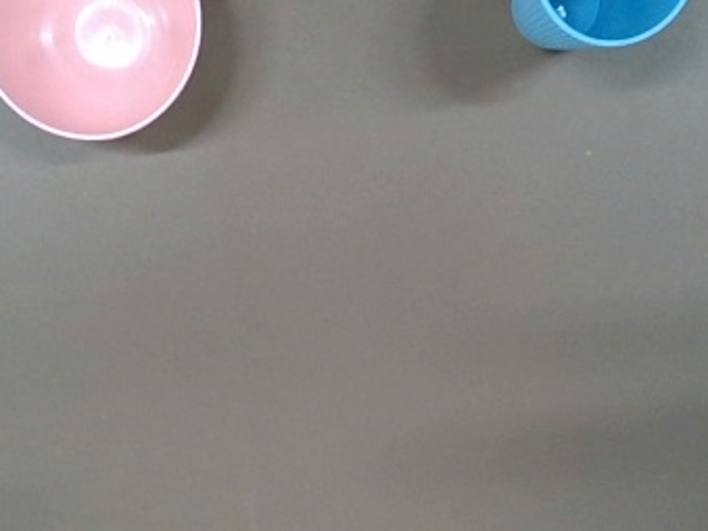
The depth at the spot at <508, 120> is 537 mm.
The depth at the spot at <351, 118> is 533 mm.
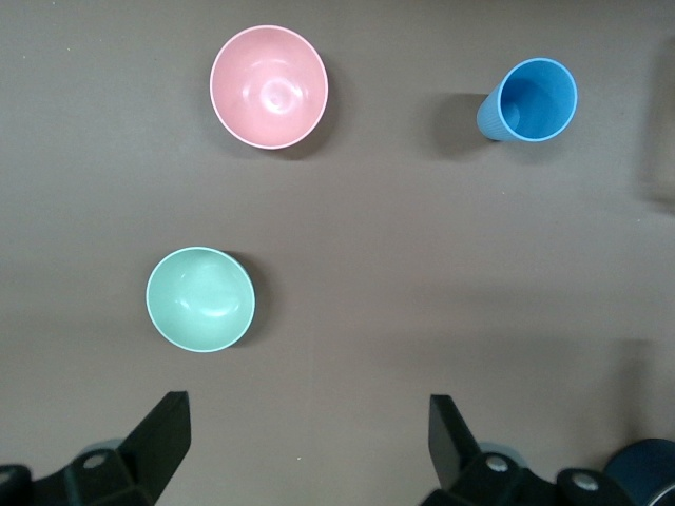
The depth at the spot at <373, 317> is 560 mm.
The depth at the spot at <513, 159> is 528 mm.
